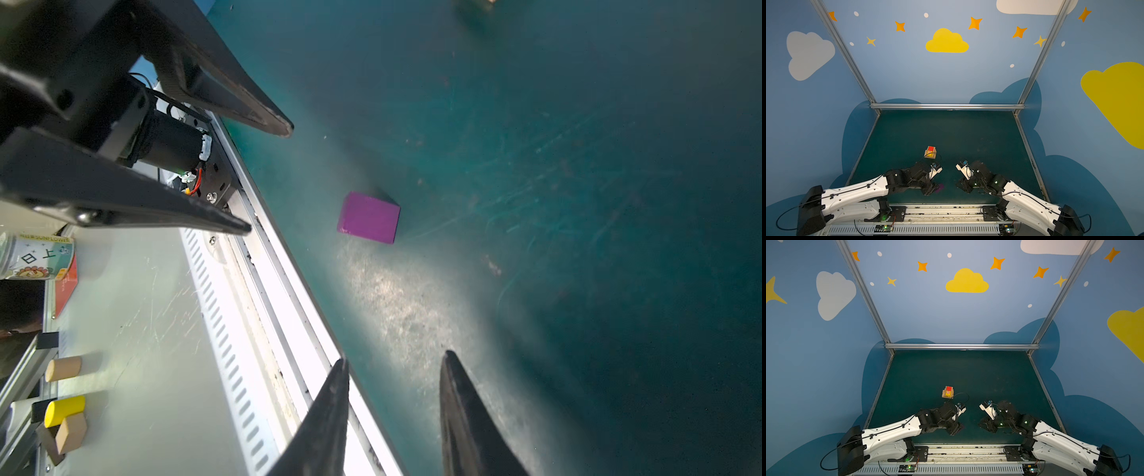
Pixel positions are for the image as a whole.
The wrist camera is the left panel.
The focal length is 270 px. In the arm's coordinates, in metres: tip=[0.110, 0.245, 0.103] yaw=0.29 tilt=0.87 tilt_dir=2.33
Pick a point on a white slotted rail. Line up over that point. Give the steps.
White slotted rail: pixel (264, 289)
Spot straight below the gripper: (448, 338)
Gap right in the picture ≈ -0.186 m
Gap up in the picture ≈ 0.035 m
Picture right, in the arm's axes = (cos(yaw), sin(yaw)) = (cos(0.29), sin(0.29)) = (0.958, 0.286)
Picture up, in the arm's axes = (-sin(yaw), cos(yaw)) = (-0.286, 0.958)
Move = gap right × picture right + gap up × picture up = -0.186 × (0.958, 0.286) + 0.035 × (-0.286, 0.958) = (-0.188, -0.020) m
Target = tip + move = (0.110, 0.245) + (-0.188, -0.020) = (-0.078, 0.225) m
Distance to move = √((-0.188)² + (-0.020)²) = 0.189 m
Lined up before moving (within 0.02 m)? 0.189 ≥ 0.02, so no
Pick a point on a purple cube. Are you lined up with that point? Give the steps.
Purple cube: pixel (368, 217)
Spot straight below the gripper: (448, 338)
Gap right in the picture ≈ -0.049 m
Gap up in the picture ≈ 0.079 m
Picture right, in the arm's axes = (cos(yaw), sin(yaw)) = (cos(0.29), sin(0.29)) = (0.958, 0.286)
Picture up, in the arm's axes = (-sin(yaw), cos(yaw)) = (-0.286, 0.958)
Move = gap right × picture right + gap up × picture up = -0.049 × (0.958, 0.286) + 0.079 × (-0.286, 0.958) = (-0.070, 0.062) m
Target = tip + move = (0.110, 0.245) + (-0.070, 0.062) = (0.040, 0.307) m
Distance to move = √((-0.070)² + 0.062²) = 0.094 m
Lined up (within 0.02 m)? 0.094 ≥ 0.02, so no
